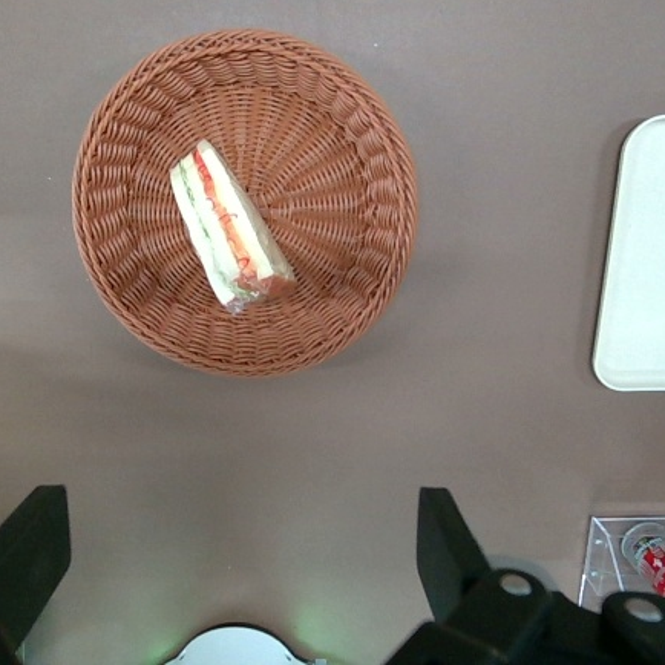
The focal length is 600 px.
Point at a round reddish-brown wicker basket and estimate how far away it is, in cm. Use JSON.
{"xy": [313, 144], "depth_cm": 52.5}
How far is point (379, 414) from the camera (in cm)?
61.4
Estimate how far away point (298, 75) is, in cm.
48.9
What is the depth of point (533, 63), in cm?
51.9
